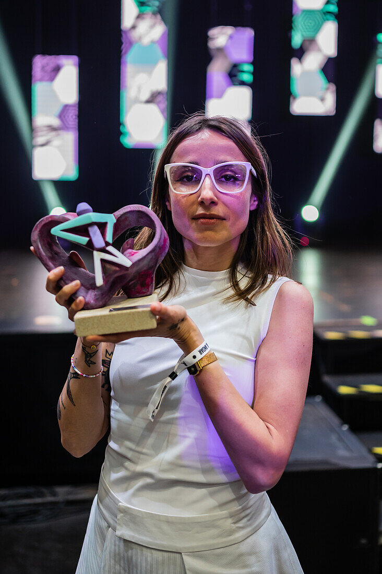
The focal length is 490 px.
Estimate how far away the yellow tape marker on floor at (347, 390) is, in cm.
239.3
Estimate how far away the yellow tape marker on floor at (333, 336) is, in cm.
258.2
